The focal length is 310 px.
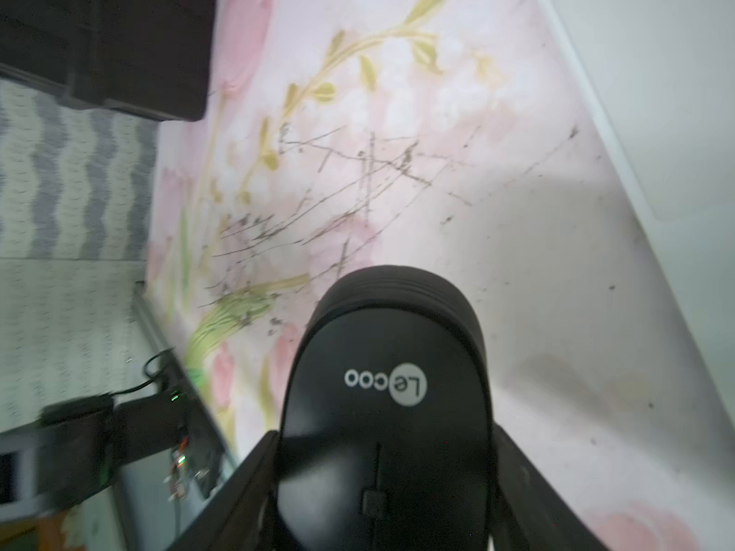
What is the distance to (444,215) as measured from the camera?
159mm

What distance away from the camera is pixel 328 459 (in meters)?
0.083

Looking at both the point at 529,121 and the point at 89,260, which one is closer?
the point at 529,121

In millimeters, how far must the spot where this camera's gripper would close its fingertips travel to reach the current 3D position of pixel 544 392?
78

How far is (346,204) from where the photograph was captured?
21.0 centimetres

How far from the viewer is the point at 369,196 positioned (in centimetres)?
19.5

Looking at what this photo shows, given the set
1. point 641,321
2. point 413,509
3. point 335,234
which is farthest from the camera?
point 335,234

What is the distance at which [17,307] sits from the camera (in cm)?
49.2

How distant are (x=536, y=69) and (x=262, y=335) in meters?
0.265

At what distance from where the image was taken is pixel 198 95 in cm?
35.4

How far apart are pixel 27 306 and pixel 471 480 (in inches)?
27.41

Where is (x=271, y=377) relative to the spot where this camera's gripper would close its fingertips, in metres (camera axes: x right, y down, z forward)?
(-0.089, 0.034, 0.181)

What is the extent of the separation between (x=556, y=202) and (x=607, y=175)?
0.061ft

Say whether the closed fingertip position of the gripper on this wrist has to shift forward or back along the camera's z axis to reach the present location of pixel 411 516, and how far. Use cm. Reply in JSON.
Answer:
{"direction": "back", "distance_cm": 1.7}

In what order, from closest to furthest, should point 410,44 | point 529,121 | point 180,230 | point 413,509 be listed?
point 413,509 → point 529,121 → point 410,44 → point 180,230

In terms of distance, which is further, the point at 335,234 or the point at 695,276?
the point at 335,234

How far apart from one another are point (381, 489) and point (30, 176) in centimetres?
63.4

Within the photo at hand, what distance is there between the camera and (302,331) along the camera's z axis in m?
0.245

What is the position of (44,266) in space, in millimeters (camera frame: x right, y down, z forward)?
(-500, -14, 498)

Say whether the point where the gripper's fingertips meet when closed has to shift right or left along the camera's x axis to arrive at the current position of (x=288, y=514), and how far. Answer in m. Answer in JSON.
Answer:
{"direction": "left", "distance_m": 0.025}

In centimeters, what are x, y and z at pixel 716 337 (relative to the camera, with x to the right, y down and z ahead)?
(11.2, 1.8, 9.4)

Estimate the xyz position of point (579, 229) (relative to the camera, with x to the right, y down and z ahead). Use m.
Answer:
(0.084, -0.017, 0.119)

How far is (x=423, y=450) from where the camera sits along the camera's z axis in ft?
0.258

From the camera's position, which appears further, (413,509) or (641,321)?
(641,321)

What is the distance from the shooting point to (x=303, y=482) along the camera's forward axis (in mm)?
84

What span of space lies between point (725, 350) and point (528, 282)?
61 mm

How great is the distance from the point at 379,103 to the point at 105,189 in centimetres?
54.3
